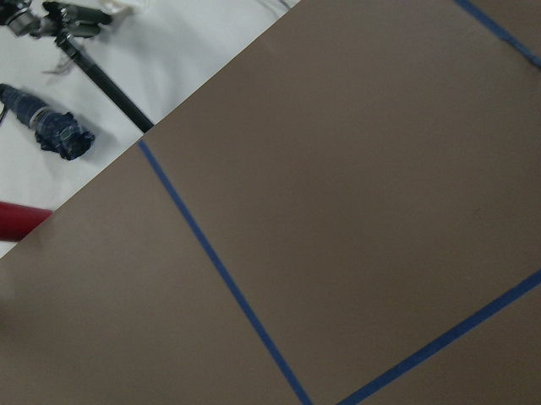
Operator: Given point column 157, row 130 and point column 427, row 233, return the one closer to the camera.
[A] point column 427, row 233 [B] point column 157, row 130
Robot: [A]
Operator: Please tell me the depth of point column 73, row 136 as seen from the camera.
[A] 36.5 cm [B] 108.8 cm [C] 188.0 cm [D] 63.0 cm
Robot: [D]
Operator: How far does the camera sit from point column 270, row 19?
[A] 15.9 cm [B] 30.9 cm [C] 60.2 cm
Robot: [C]
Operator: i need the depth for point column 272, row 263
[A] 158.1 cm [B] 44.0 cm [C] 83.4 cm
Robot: [B]
